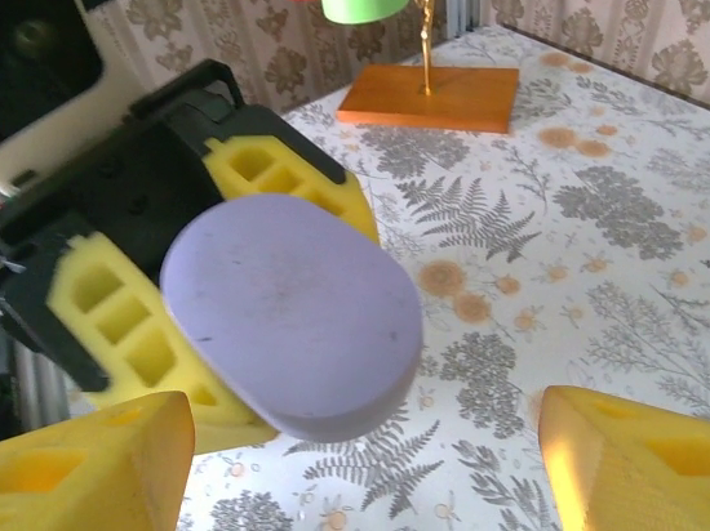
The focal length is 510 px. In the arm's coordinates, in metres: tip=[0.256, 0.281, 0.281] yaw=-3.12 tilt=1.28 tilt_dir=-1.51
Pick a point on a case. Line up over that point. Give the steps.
Case: pixel (293, 315)
Where the gripper would land: (366, 414)
Error right in the image ~ -0.012 m
Error up in the image ~ 0.015 m
Image right, in the arm's axes = (cos(yaw), sin(yaw)) = (cos(-3.12), sin(-3.12)) = (-1.000, -0.022)
Image up, in the arm's axes = (-sin(yaw), cos(yaw)) = (0.022, -1.000)
Move = error right * image right + error up * image up = -0.012 * (-1.000, -0.022) + 0.015 * (0.022, -1.000) = (0.012, -0.015) m
New position = tip + move = (0.256, 0.281) + (0.012, -0.015) = (0.268, 0.266) m
Distance to move = sqrt(0.012**2 + (-0.015)**2) = 0.019 m
Already lined up (within 0.02 m)? 0.019 < 0.02, so yes
